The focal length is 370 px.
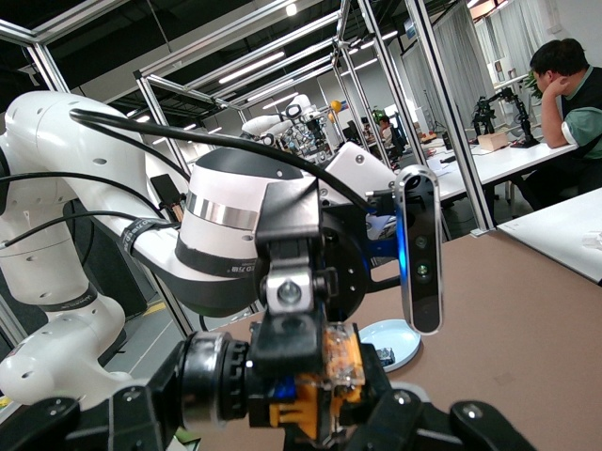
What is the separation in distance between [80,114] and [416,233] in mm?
217

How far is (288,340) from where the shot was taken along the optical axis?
0.399ft

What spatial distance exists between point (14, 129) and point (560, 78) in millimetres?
2397

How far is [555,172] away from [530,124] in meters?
0.323

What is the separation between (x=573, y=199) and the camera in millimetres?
1218

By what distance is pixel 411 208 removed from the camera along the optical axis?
0.198 meters

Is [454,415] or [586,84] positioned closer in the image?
[454,415]

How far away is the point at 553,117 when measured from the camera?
1.900 meters

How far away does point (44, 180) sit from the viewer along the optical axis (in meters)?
0.514

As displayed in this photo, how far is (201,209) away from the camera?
0.280 metres

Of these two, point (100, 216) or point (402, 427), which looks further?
point (100, 216)

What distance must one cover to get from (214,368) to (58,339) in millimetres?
621

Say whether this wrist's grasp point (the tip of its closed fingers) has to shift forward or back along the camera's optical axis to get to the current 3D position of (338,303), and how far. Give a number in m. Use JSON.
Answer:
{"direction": "forward", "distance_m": 0.068}

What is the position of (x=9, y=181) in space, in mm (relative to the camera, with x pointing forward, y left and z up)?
(471, 384, 59)

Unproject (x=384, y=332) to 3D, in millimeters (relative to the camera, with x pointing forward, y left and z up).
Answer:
(895, -199, -259)

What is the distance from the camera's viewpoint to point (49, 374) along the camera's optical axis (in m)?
0.563

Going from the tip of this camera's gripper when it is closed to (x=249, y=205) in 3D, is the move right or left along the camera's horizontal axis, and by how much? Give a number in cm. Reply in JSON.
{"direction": "left", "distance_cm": 2.9}

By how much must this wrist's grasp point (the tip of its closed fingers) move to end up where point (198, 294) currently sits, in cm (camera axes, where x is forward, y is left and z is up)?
(13.6, 7.5, 0.4)

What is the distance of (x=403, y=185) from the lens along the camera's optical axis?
0.656ft

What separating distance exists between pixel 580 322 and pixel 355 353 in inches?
30.72

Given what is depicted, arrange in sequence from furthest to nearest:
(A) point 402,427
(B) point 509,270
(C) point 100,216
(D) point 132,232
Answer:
(B) point 509,270
(C) point 100,216
(D) point 132,232
(A) point 402,427

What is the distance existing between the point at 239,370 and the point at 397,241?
0.122m

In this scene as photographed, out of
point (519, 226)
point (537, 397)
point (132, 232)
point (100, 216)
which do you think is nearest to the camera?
point (132, 232)

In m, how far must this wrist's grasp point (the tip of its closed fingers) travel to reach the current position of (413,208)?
0.105

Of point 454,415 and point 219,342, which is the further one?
point 219,342

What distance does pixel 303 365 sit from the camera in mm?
116

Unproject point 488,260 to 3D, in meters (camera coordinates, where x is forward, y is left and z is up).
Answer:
(1.064, -0.544, -0.099)
